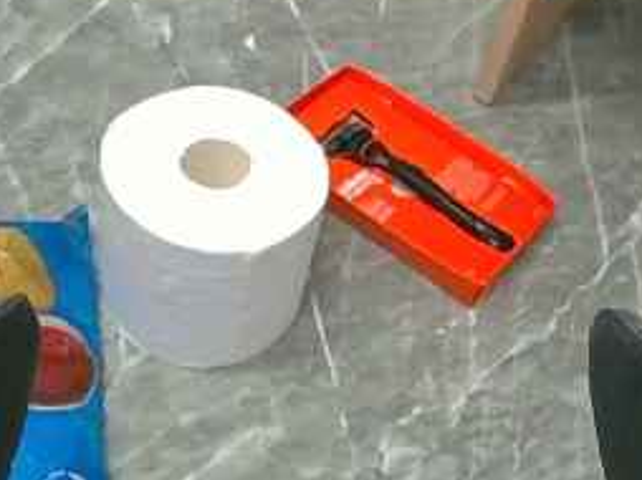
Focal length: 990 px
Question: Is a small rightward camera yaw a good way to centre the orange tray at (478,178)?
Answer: Yes

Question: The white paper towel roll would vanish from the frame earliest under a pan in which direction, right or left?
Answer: Right

